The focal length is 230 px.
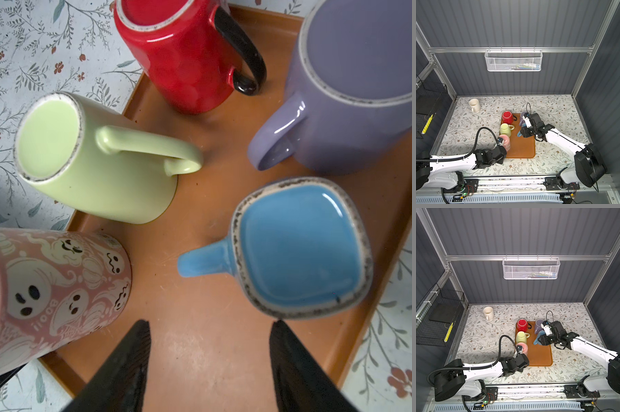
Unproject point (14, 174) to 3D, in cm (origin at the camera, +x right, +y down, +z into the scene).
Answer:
(-24.7, -3.8, 30.4)

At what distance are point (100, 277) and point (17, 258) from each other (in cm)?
6.3

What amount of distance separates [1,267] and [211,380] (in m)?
0.166

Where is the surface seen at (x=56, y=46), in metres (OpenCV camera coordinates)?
(-0.204, -0.205, 0.316)

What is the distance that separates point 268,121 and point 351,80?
4.7 cm

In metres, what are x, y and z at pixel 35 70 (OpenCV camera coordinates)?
(-0.237, -0.176, 0.322)

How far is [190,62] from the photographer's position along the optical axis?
17.2cm

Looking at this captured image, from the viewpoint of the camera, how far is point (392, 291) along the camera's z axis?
0.165 m

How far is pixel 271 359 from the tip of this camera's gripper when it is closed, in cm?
2.6

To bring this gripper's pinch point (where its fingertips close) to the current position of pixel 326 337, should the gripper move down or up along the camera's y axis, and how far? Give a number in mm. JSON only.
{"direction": "down", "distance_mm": 42}

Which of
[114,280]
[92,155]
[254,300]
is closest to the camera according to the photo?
[254,300]

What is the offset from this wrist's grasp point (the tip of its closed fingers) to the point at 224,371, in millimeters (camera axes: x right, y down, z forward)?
(14, 77, 93)

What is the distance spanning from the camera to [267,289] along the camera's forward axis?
0.092 m

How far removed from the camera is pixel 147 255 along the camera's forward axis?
0.225 meters

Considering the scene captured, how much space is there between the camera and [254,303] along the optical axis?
0.304 ft

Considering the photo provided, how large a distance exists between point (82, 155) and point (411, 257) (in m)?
0.231

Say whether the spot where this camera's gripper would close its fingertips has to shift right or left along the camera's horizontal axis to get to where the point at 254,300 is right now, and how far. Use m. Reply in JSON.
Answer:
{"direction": "right", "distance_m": 0.018}

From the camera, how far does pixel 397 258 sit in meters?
0.155

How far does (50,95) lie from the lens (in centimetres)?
14.8

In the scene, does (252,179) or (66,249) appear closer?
(66,249)

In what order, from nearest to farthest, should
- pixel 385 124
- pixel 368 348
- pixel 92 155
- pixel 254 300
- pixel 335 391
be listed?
pixel 335 391 < pixel 254 300 < pixel 385 124 < pixel 92 155 < pixel 368 348

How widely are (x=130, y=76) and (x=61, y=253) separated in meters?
0.203

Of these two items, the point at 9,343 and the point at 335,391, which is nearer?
the point at 335,391

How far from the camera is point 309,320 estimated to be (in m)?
0.175

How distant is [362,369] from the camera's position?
16.4 centimetres

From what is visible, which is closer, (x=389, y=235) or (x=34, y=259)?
(x=34, y=259)

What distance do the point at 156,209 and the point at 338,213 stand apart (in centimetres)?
16.0
